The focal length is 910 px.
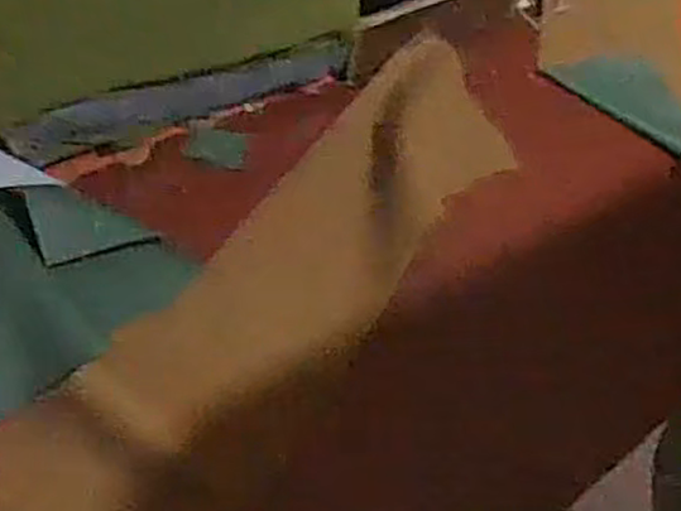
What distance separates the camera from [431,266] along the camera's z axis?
831mm

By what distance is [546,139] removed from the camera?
0.91m

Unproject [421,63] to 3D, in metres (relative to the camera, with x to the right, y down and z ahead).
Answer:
(0.082, -0.194, 0.909)

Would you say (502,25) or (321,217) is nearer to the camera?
(321,217)

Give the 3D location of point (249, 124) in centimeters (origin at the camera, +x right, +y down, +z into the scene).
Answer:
(-8.8, -12.8, 87.6)

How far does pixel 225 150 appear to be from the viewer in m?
0.86

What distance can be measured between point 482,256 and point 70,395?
14.91 inches

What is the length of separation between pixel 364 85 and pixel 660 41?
345 mm

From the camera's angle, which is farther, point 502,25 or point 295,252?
point 502,25

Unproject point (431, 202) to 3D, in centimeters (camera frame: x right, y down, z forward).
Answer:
(8.6, -5.0, 85.6)

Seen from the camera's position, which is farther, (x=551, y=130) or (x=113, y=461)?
(x=551, y=130)

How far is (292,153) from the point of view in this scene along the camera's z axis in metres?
0.87

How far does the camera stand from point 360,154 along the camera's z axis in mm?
873

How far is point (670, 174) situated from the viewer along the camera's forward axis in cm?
91.6

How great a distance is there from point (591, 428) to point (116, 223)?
1.478 feet

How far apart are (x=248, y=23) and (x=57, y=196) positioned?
0.25 meters

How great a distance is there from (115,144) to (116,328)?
0.591 feet

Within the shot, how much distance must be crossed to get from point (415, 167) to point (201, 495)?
356 millimetres

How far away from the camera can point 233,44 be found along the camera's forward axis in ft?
2.88

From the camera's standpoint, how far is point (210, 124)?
2.840ft

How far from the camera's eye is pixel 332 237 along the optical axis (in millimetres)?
834

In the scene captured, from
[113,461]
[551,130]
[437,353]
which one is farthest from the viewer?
[551,130]

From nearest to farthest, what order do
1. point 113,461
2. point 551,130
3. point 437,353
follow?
point 113,461 < point 437,353 < point 551,130
